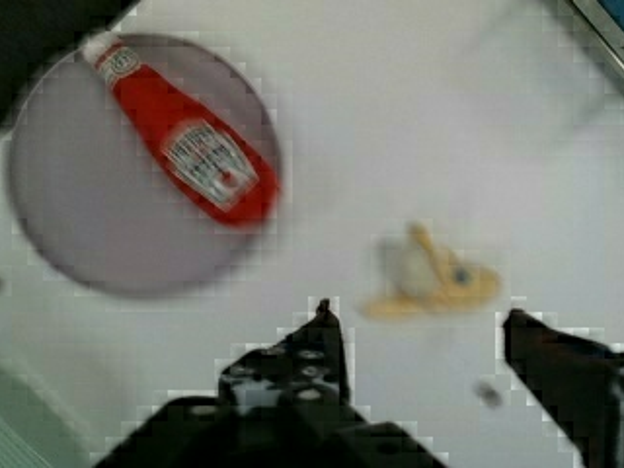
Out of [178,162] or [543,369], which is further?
[178,162]

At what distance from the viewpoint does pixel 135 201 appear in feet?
1.853

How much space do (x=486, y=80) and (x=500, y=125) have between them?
0.045 m

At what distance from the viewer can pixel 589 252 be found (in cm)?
58.3

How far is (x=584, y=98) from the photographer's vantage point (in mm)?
577

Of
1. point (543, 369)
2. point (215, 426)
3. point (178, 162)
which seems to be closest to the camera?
point (215, 426)

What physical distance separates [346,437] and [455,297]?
1.676 ft

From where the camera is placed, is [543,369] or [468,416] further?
[468,416]

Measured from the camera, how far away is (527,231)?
1.905 feet

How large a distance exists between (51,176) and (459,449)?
18.33 inches

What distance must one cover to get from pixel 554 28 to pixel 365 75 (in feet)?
0.607

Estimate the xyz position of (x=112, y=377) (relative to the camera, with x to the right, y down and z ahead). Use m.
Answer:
(-0.191, 0.137, 0.577)

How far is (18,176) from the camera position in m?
0.557

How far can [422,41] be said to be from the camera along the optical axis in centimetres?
57.5

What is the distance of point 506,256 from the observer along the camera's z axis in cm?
58.1

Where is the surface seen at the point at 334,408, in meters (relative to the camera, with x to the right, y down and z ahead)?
(0.004, 0.030, 0.105)

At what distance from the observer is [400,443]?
8.6cm

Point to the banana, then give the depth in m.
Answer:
(433, 283), 0.580 m
